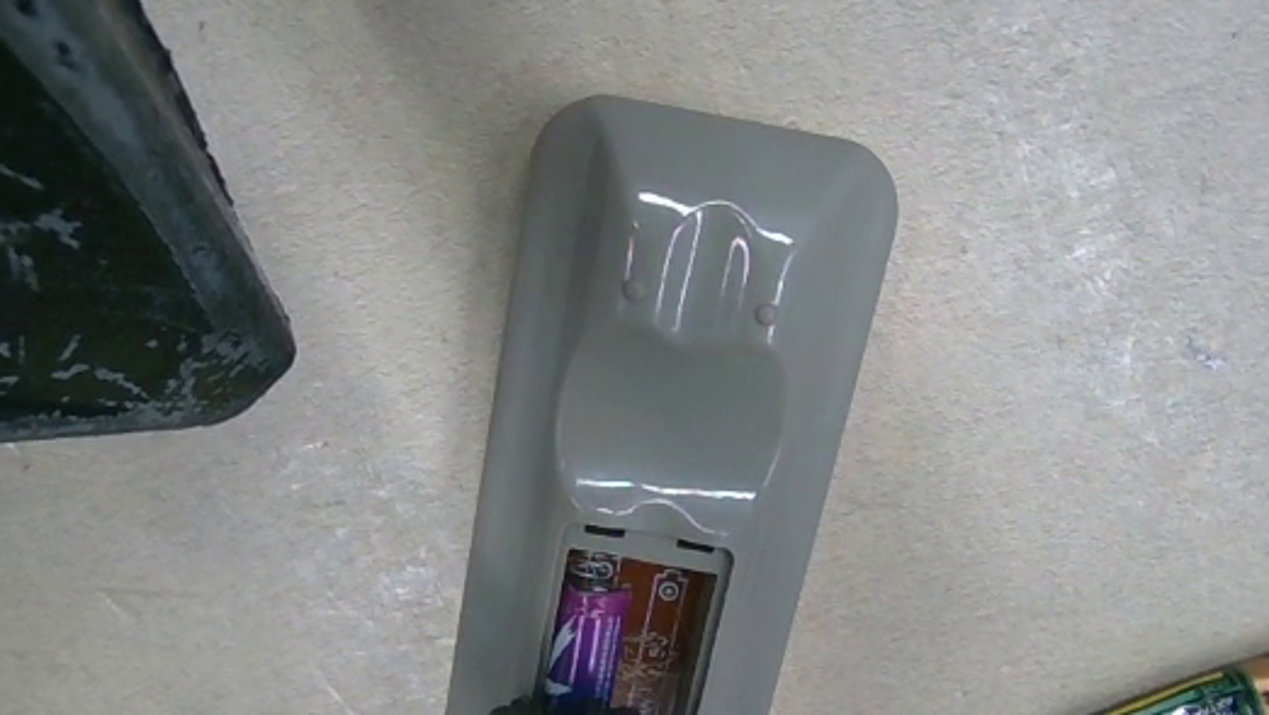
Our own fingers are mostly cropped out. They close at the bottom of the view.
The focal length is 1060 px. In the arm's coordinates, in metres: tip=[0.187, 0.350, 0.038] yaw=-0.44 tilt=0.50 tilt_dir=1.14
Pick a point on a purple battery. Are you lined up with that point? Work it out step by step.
Purple battery: pixel (587, 648)
Where the gripper would land: (569, 617)
Offset right in the image ≈ 0.003 m
Offset up in the image ≈ 0.007 m (measured in the arm's xy plane; from this camera angle, the point appears below the landing spot)
Image right, in the arm's axes = (cos(yaw), sin(yaw)) = (cos(-0.44), sin(-0.44)) = (0.905, -0.426)
Image up, in the arm's axes = (-sin(yaw), cos(yaw)) = (0.426, 0.905)
Move = offset right × image right + offset up × image up = 0.003 × (0.905, -0.426) + 0.007 × (0.426, 0.905) = (0.006, 0.005) m
Goal = tip + move = (0.187, 0.350) + (0.006, 0.005) = (0.193, 0.355) m
Distance to move = √(0.006² + 0.005²) = 0.008 m
Lined up (within 0.02 m)? 0.008 < 0.02, so yes
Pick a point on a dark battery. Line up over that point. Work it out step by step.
Dark battery: pixel (1260, 691)
Where the gripper would land: (569, 617)
Offset right in the image ≈ 0.111 m
Offset up in the image ≈ -0.010 m
Image right, in the arm's axes = (cos(yaw), sin(yaw)) = (cos(-0.44), sin(-0.44)) = (0.905, -0.426)
Image up, in the arm's axes = (-sin(yaw), cos(yaw)) = (0.426, 0.905)
Move = offset right × image right + offset up × image up = 0.111 × (0.905, -0.426) + (-0.010) × (0.426, 0.905) = (0.096, -0.056) m
Goal = tip + move = (0.187, 0.350) + (0.096, -0.056) = (0.283, 0.294) m
Distance to move = √(0.096² + (-0.056)²) = 0.111 m
Lined up before the move (within 0.02 m)? 0.111 ≥ 0.02, so no
